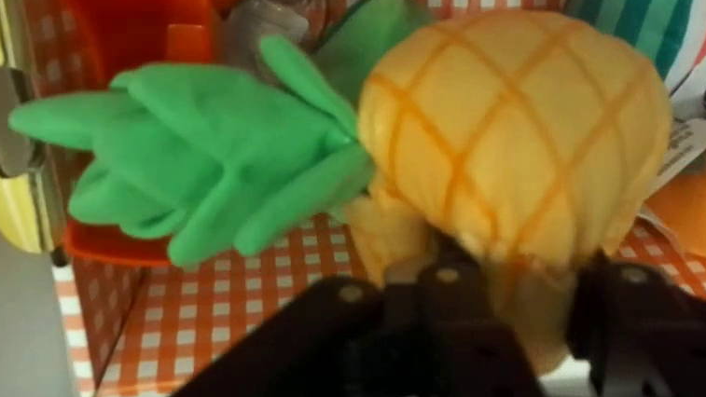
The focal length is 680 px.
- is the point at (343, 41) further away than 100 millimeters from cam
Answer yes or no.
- Yes.
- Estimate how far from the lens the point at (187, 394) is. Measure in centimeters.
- About 9.8 centimeters.
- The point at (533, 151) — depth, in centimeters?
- About 13.5 centimeters.
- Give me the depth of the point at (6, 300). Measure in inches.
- About 9.4 inches.
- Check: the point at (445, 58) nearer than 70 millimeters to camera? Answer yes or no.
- No.
